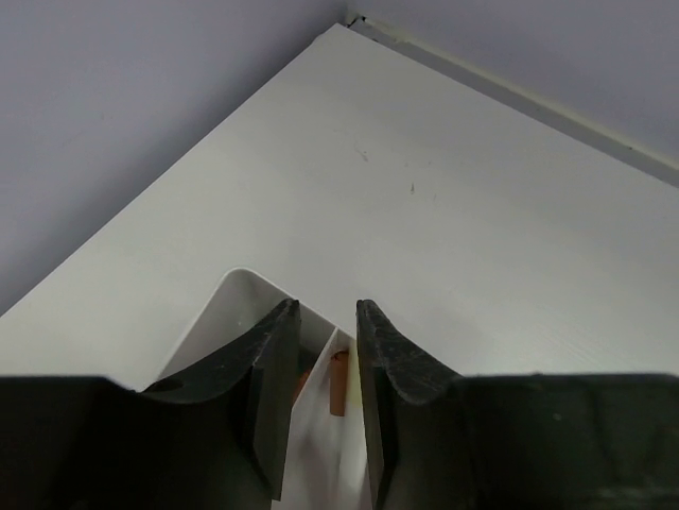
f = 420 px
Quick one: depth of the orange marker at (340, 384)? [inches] Estimated at 7.7 inches.
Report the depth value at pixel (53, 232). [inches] It's 12.4 inches away.
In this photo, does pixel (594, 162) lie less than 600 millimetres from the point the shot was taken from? yes
